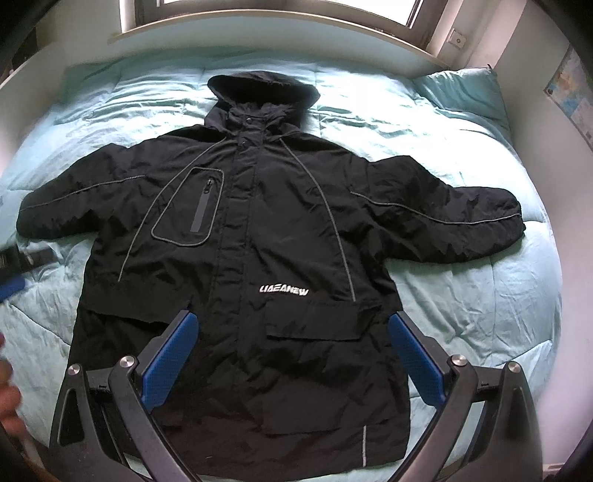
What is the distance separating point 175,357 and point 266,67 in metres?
0.85

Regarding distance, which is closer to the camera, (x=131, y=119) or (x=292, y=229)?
(x=292, y=229)

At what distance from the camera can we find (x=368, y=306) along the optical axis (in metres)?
0.33

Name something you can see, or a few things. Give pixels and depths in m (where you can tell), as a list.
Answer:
- bright window (281, 7)
- big black hooded jacket (259, 237): 0.363 m
- white logo (283, 289): 0.326 m
- zipped chest pocket (191, 207): 0.366 m
- matching aqua pillow (463, 92)

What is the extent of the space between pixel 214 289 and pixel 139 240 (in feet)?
0.54

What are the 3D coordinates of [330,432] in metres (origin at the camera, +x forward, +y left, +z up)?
(0.224, -0.047, -0.240)

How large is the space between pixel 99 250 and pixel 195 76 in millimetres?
662

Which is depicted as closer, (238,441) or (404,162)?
(238,441)

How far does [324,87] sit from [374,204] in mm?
475

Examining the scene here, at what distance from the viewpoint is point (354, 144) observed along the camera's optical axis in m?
0.52

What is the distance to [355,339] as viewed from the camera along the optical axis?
0.30 meters

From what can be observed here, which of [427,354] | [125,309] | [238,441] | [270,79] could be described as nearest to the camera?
[427,354]

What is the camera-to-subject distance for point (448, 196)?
430 mm

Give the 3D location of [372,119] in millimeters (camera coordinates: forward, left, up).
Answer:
(553, -223, 365)

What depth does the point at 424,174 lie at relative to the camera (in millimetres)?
416

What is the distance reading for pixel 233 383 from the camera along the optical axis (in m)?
0.25

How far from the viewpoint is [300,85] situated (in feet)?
1.55

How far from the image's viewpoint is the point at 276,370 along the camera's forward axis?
271mm
